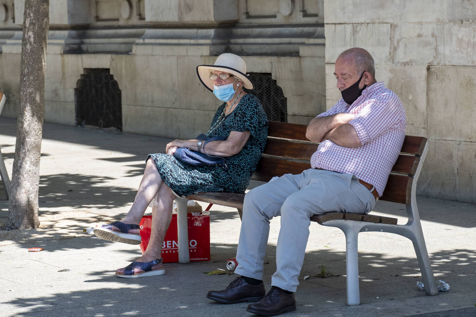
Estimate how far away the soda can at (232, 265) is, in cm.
1014.1
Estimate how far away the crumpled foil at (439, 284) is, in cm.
914.8
